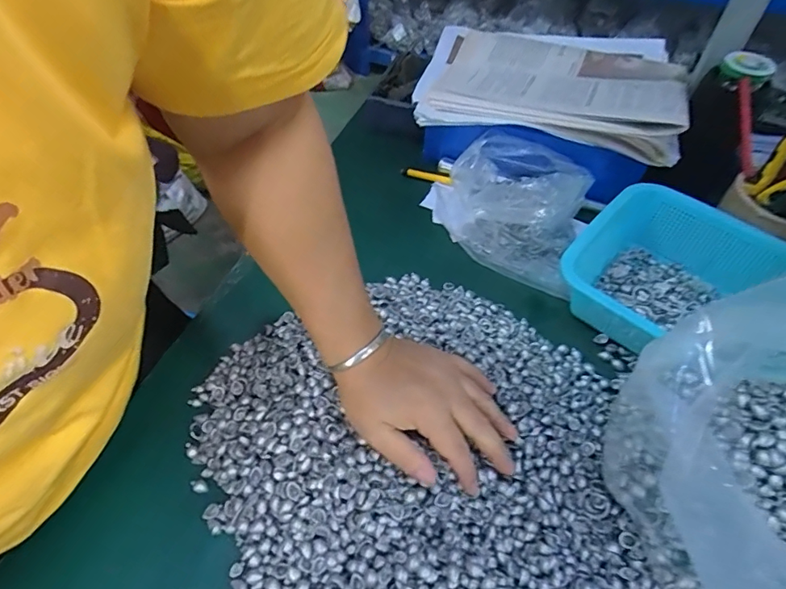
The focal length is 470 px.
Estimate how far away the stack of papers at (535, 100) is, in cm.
58.9
